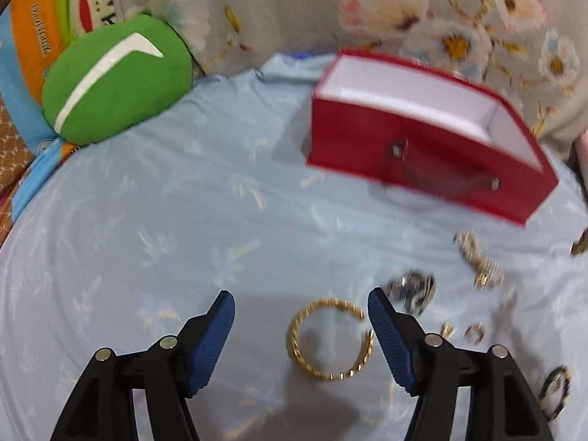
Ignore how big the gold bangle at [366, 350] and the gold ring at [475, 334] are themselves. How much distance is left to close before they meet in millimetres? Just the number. 81
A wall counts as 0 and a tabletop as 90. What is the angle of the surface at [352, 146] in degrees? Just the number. 2
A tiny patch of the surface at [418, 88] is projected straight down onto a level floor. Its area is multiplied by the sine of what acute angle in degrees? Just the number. 19
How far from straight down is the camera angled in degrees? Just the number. 42
